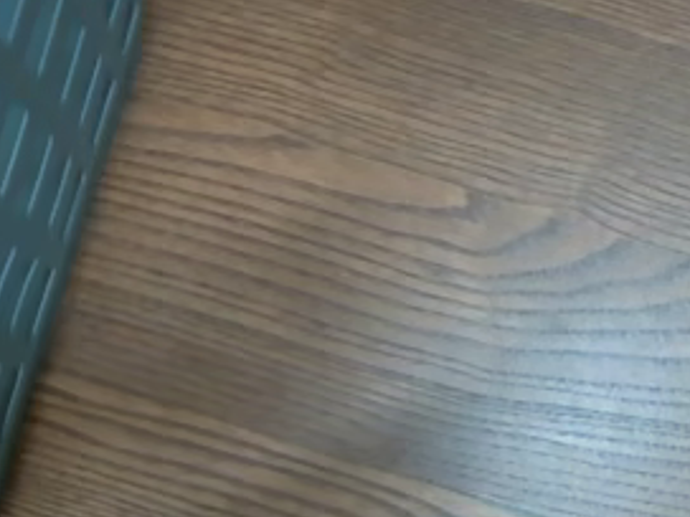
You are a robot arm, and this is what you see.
Has the surface at x=643, y=475 got more than 0.7 m of space between it and the camera? Answer: no
Say the depth of the surface at x=247, y=302. Measure in metres. Answer in a sentence. Answer: That's 0.347 m.
Need depth of the surface at x=234, y=239 from the camera. Measure in metres. Answer in a sentence. Answer: The camera is 0.352 m from the surface at x=234, y=239.
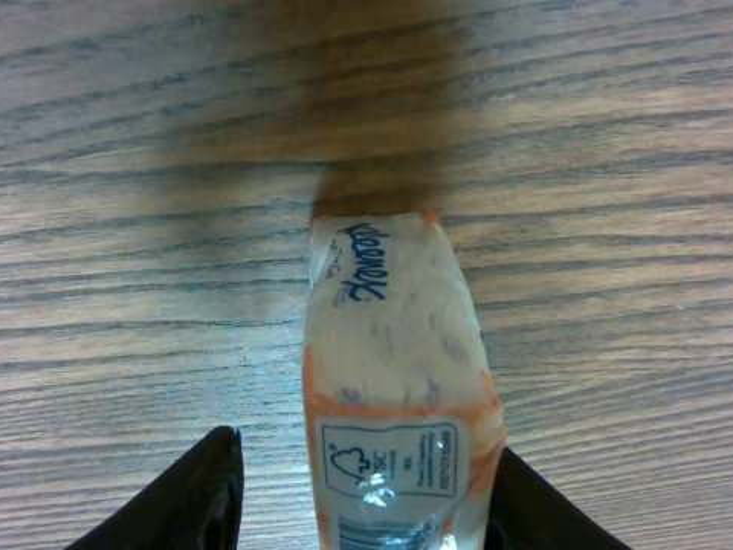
Has the surface at x=425, y=449 got more than 0.1 m of space between it and the camera? Answer: no
Say the depth of the surface at x=518, y=521. Measure in metres. Answer in a sentence. Answer: That's 0.066 m.
Need depth of the surface at x=115, y=375 from the camera. Measure in metres. Answer in a sentence. Answer: The camera is 0.116 m from the surface at x=115, y=375.
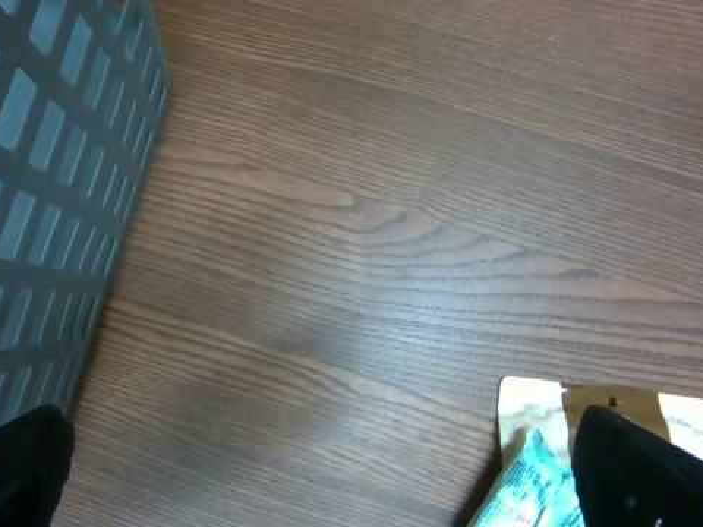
Has the surface at x=444, y=243 got more than 0.21 m of space between it and the camera? Answer: yes
Say the depth of the surface at x=131, y=470. Measure in metres. Answer in a sentence. Answer: That's 0.313 m.
Need depth of the surface at x=309, y=172 from the camera. Measure in metres. Answer in a sentence. Answer: The camera is 0.353 m from the surface at x=309, y=172.
